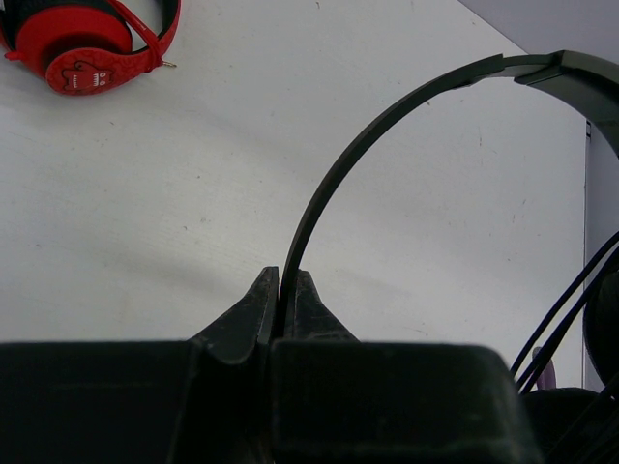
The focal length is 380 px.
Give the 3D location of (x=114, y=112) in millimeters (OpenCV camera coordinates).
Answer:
(-184, -121, 369)

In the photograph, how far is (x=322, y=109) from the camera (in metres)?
0.474

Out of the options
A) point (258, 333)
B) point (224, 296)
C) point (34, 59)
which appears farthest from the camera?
point (224, 296)

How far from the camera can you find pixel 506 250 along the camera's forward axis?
0.578 meters

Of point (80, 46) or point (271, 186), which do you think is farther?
point (271, 186)

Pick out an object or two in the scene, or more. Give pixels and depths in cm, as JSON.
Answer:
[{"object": "red headphones", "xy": [86, 43], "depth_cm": 29.9}, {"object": "headband", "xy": [387, 116], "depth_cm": 11.1}]

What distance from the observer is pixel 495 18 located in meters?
0.640

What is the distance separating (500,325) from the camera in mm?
548

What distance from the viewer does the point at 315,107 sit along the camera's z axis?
0.470m

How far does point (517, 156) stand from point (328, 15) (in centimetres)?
38.3

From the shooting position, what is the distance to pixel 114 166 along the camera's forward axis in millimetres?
362

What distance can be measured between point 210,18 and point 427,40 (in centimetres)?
33.4

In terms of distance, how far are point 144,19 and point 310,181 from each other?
24.5 cm

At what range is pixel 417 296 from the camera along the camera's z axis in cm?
49.2

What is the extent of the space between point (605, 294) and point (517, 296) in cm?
49.7

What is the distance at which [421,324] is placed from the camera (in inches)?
19.22

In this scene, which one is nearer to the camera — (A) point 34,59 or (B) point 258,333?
(B) point 258,333

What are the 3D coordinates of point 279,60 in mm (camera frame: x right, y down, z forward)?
(-28, -212, 458)
